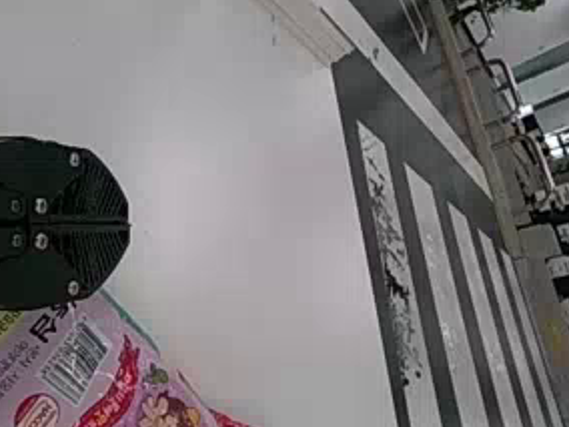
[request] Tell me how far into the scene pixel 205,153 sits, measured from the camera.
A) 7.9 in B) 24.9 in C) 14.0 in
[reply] C)
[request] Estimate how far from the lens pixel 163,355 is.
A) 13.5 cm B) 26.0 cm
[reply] B)
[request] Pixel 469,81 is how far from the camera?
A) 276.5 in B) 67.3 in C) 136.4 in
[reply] A)
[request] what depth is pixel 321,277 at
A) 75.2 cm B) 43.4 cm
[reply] B)
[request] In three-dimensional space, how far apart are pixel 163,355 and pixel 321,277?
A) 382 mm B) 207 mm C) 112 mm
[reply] B)
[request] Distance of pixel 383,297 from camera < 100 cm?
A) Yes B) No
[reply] B)
